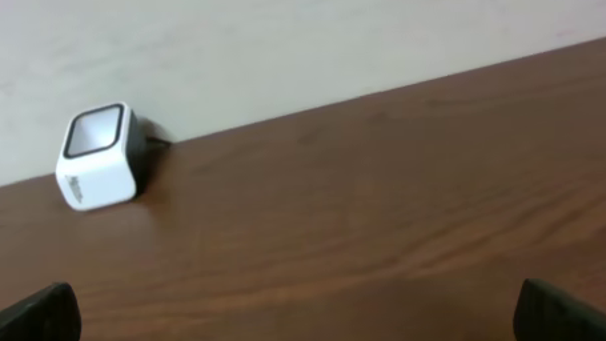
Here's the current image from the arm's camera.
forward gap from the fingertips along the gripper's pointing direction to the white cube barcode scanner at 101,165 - 36.2 cm
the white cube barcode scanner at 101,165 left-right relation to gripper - left
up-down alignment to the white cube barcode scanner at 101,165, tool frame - down 12.9 cm
